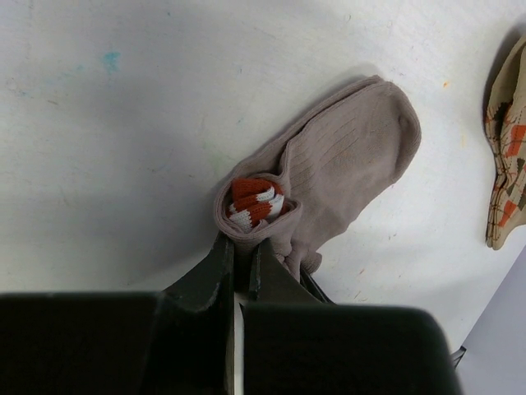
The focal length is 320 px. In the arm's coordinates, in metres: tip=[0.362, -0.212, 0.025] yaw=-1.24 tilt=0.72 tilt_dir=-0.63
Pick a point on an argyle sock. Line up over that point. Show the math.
Argyle sock: pixel (510, 214)
Where the gripper would land: (230, 221)
Offset right in the image ≈ 0.377 m
Offset up in the image ≈ -0.112 m, after correcting for the viewing angle (in raw pixels, the point is above the landing spot)
Image right, in the arm's axes = (cos(yaw), sin(yaw)) = (cos(-1.24), sin(-1.24)) = (0.325, -0.946)
Image up, in the arm's axes = (-sin(yaw), cos(yaw)) = (0.946, 0.325)
Move = offset right × image right + offset up × image up = 0.377 × (0.325, -0.946) + (-0.112) × (0.946, 0.325) = (0.017, -0.393) m
New position = tip + move = (0.362, -0.212) + (0.017, -0.393) = (0.379, -0.605) m
Length of the move = √(0.017² + (-0.393)²) = 0.393 m
Lined up before moving (within 0.02 m)? 0.393 ≥ 0.02, so no
